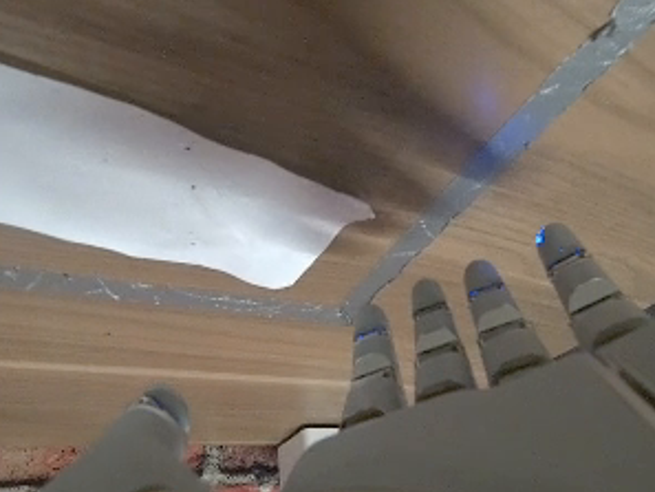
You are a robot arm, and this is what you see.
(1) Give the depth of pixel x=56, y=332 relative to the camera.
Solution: Its depth is about 27.1 centimetres.
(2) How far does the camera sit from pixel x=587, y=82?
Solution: 18.0 centimetres from the camera.
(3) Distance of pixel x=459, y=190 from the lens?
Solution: It's roughly 21.9 centimetres from the lens.
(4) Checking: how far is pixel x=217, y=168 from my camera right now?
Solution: Around 19.1 centimetres.
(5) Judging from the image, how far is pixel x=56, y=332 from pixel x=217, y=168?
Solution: approx 15.0 centimetres
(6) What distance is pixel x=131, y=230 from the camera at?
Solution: Maybe 21.2 centimetres.
